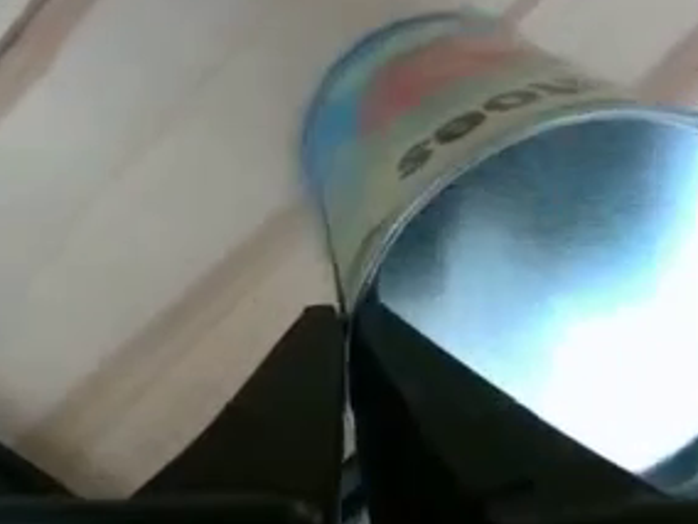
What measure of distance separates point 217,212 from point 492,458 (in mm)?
149

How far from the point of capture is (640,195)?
0.126 m

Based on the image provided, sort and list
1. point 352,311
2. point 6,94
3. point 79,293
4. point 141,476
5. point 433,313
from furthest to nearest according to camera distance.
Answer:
point 141,476 → point 79,293 → point 6,94 → point 433,313 → point 352,311

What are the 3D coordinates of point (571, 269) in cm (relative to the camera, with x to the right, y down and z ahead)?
(3.5, 0.1, 12.9)

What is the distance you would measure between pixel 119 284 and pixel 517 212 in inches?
4.85

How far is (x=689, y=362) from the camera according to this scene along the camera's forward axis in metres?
0.137

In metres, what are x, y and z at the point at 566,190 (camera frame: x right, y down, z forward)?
(0.033, -0.011, 0.125)

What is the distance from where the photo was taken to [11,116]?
0.188m

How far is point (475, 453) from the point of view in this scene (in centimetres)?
6.8

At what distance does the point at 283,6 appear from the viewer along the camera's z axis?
0.613 ft

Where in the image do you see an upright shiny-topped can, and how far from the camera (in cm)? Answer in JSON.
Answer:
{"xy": [586, 281], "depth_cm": 13.0}

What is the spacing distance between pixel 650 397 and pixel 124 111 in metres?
0.132

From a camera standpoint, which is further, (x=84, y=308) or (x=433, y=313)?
(x=84, y=308)

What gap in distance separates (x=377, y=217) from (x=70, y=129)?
0.114 metres

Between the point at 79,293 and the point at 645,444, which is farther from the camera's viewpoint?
the point at 79,293

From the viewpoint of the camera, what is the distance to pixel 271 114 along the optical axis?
0.648ft

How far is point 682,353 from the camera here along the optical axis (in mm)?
136

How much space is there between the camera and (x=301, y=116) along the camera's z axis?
19.8 centimetres
